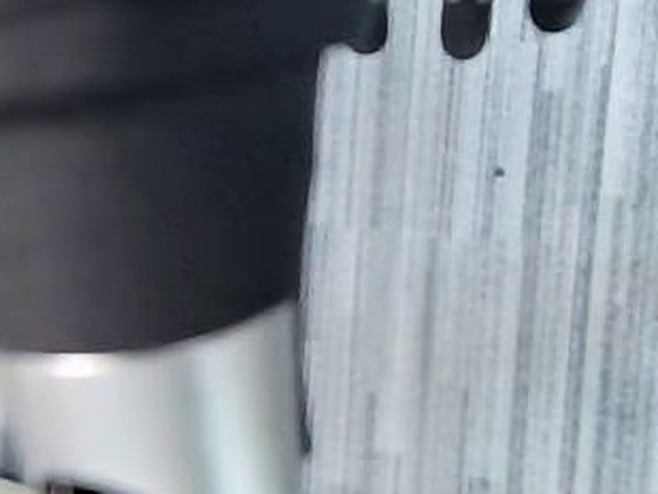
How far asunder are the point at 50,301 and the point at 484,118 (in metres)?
0.60

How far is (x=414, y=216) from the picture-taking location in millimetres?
683

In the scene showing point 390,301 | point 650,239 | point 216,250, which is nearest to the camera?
point 216,250

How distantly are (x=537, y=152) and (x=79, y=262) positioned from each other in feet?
1.94

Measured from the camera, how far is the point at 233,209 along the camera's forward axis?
7.8 cm

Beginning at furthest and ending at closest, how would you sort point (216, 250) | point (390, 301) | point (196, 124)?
point (390, 301)
point (216, 250)
point (196, 124)

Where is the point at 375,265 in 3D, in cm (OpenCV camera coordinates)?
(5.2, 1.9, 70.9)

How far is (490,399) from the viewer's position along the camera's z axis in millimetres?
650

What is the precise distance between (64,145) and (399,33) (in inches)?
26.63

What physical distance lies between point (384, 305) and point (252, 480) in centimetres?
64.4

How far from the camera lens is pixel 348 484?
2.427ft

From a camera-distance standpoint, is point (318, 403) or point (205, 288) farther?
point (318, 403)

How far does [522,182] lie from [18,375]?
1.955 feet

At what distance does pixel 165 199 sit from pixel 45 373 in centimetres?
2.3

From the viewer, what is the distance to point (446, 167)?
2.173 feet

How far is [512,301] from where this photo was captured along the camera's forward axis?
0.63 meters

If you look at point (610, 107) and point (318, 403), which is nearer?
point (610, 107)

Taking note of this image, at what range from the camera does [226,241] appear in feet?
0.27

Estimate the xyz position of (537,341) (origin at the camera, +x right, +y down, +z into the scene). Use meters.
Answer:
(0.204, 0.092, 0.623)

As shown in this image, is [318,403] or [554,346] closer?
[554,346]

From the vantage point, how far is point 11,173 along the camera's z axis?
5.4 centimetres

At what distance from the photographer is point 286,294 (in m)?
0.08

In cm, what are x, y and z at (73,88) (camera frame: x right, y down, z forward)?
(-2.0, -1.2, 4.9)
